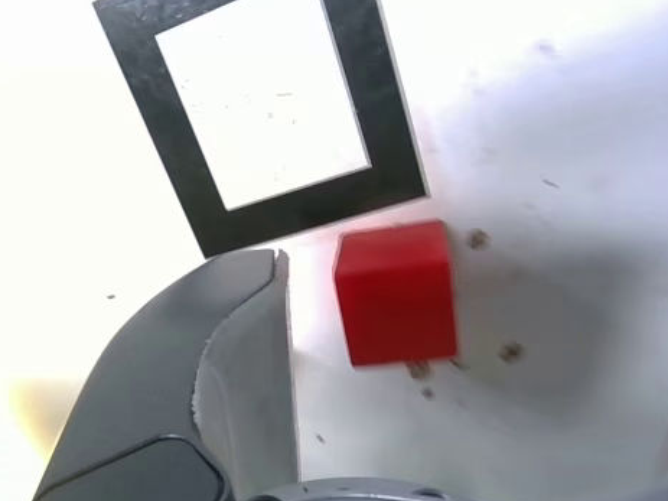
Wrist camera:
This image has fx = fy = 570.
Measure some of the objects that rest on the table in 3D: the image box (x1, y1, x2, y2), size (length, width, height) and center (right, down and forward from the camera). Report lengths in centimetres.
- red cube: [335, 221, 457, 365]; [4.2, 3.9, 4.0]; [2.4, 1.5, 21.9] cm

